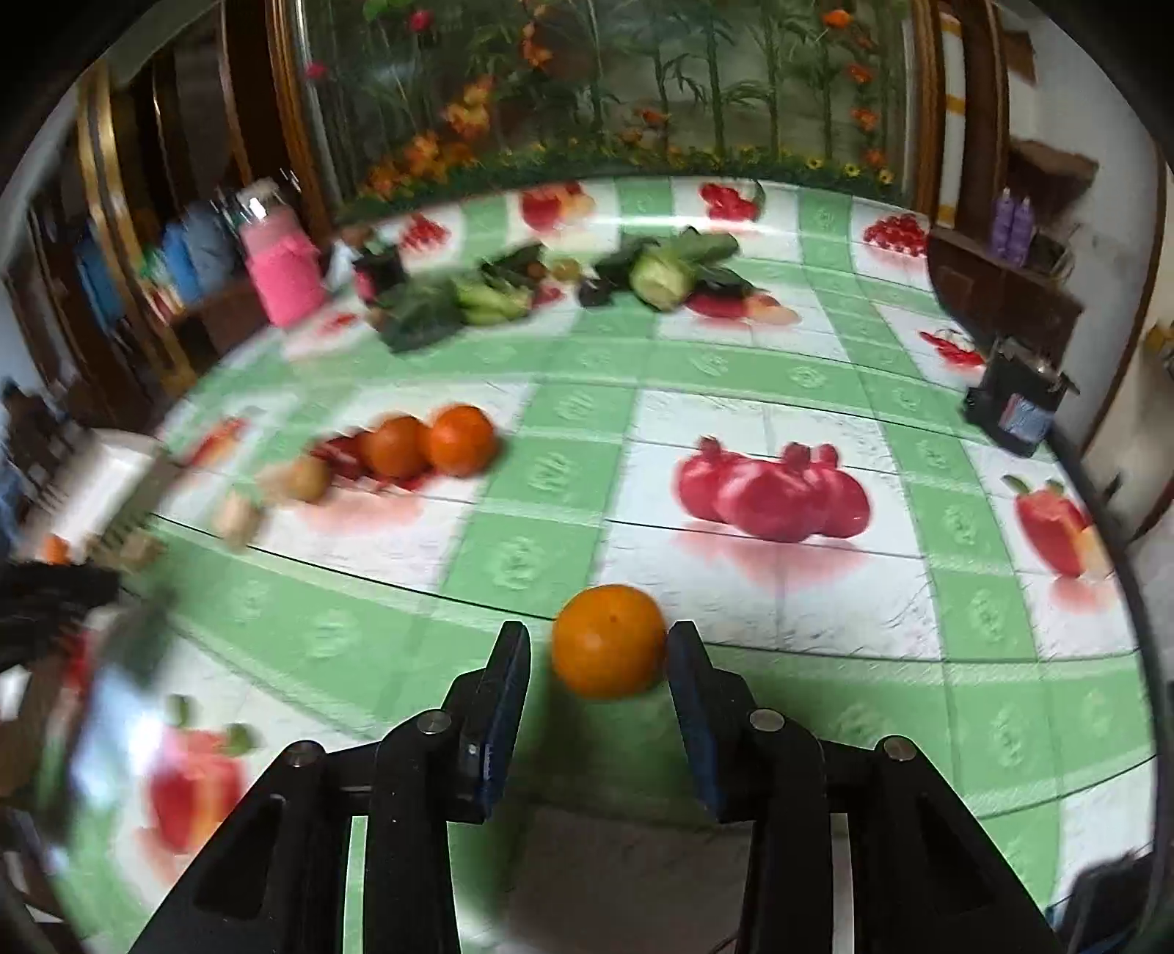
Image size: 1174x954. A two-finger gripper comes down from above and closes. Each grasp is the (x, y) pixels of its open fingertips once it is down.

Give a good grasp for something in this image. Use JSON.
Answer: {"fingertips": [[209, 543], [281, 520]]}

